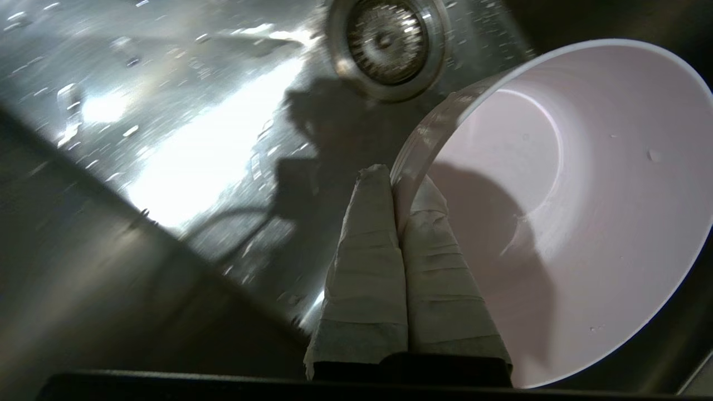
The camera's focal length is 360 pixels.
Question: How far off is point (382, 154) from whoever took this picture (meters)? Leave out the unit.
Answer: 0.37

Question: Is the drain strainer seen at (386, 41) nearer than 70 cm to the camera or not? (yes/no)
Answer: yes

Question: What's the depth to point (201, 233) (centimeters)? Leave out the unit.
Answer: 31

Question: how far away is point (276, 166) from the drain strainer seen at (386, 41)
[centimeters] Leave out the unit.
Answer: 16

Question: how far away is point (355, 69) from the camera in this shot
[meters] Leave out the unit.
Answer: 0.34

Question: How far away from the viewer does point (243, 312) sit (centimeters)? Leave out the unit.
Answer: 32

